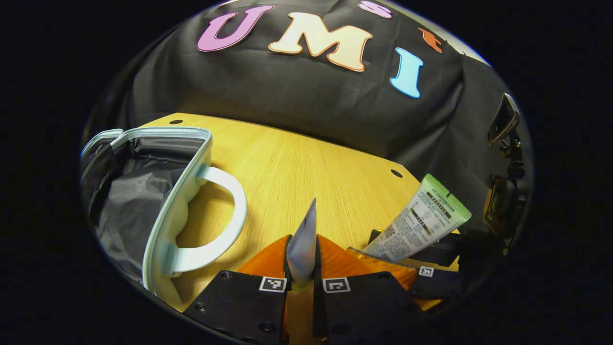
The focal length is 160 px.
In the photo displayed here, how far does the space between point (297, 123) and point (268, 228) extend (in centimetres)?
45.8

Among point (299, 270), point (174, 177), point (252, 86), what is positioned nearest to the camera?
point (299, 270)

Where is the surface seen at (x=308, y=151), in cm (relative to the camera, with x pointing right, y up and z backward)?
(0.7, 7.9, -44.2)

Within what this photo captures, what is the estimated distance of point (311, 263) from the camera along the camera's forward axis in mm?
85

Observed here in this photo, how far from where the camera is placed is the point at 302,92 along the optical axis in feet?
1.50

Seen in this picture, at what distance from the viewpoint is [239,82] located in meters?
0.41

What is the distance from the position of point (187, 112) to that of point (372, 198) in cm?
79.4

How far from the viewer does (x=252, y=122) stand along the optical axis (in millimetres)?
528

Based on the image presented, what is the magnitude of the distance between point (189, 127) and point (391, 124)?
66.4 centimetres

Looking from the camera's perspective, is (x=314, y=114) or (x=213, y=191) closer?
(x=213, y=191)

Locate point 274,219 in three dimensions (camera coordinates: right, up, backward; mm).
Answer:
(-45, -69, -201)

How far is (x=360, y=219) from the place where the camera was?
0.814 ft

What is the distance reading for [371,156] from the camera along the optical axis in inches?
23.67

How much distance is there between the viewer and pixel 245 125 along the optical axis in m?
0.49

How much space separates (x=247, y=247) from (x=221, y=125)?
46.5 cm

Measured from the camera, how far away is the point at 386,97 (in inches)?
18.28

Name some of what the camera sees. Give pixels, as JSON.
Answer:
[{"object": "open suitcase", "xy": [138, 191]}, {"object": "grey tube", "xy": [302, 242]}]

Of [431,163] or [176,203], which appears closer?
[176,203]
